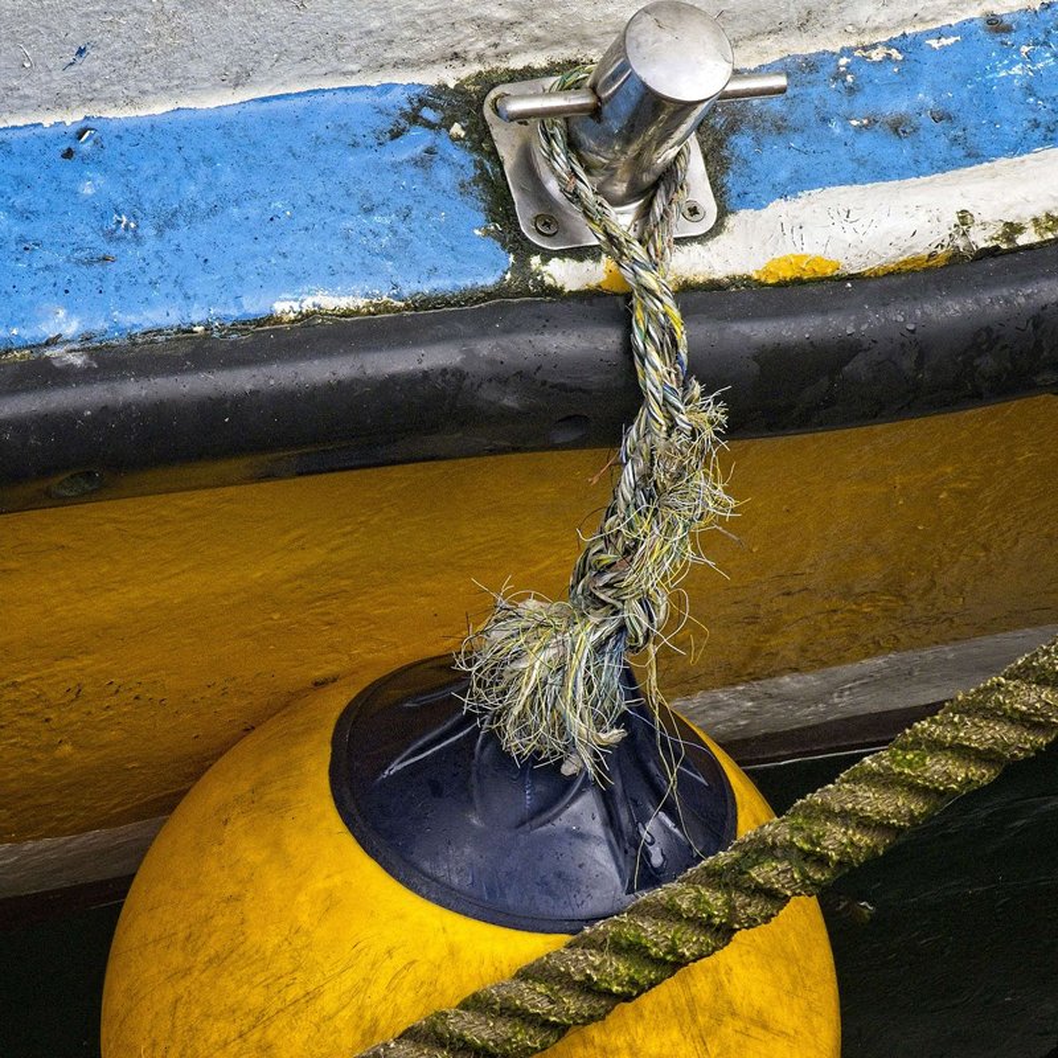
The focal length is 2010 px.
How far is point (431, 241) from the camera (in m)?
1.09
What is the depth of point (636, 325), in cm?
106.7
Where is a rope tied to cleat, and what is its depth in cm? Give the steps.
Location: (636, 529)
Edge pixels: (568, 773), (684, 148)
Size in pixels = √((684 - 568)² + (773 - 148)²) = 636 px
Real size ≈ 34.0 cm
Depth = focal length · real size / size in pixels = 2010 · 34.0 / 636 = 107.5 cm
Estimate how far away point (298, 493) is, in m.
1.18
